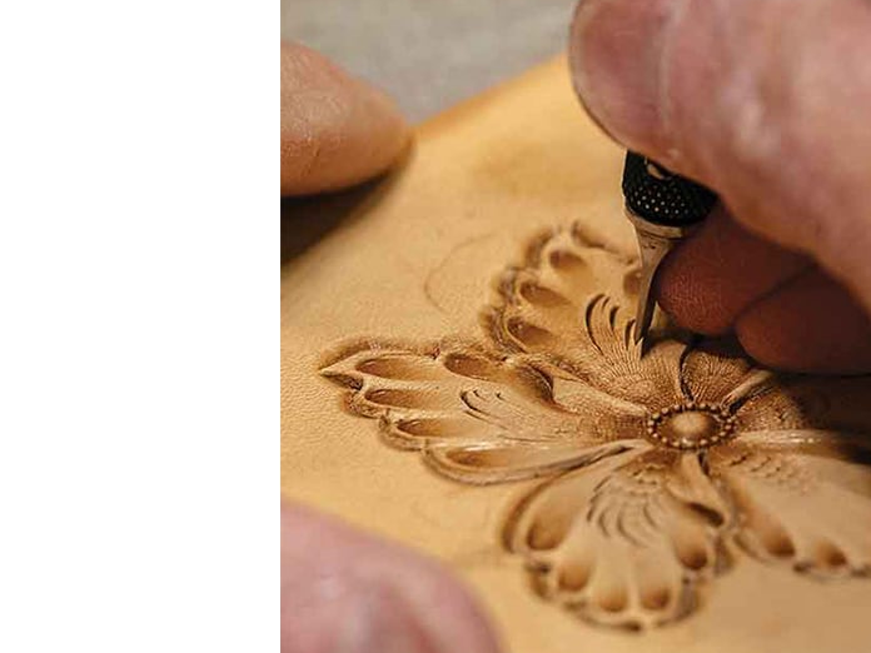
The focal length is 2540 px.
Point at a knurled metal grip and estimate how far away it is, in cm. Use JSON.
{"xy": [662, 194], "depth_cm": 27.7}
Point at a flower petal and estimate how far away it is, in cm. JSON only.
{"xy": [481, 410], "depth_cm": 27.8}
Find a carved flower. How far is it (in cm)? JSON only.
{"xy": [646, 445], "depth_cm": 27.4}
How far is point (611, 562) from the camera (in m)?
0.255
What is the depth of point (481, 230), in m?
0.313
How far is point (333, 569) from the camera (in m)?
0.237
